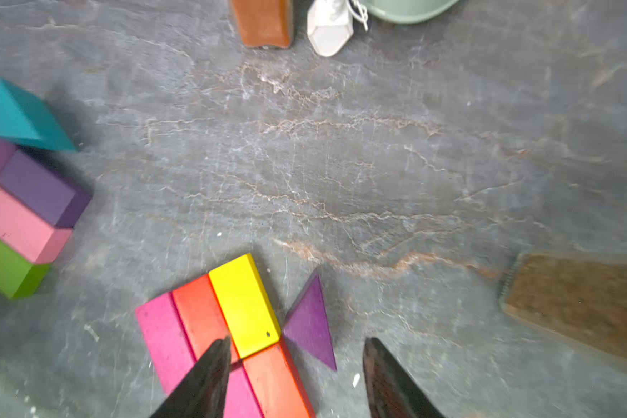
> Along the gripper's axis, how far is the purple wedge at <310, 327> ahead of the jaws? In millimeters, please. Just the number.
44
> From the fingertips, how would one move along the gripper's axes to arrive at the white plug? In millimeters, please. Just the number. Use signs: + is right and up and forward.
[+21, +120, +139]
> Is the teal wedge at <23, 119> positioned to the left or right of the gripper in this frame?
left
> How far should the end effector advance along its axis to be level with the teal wedge at <23, 119>? In millimeters, please. Just the number.
117
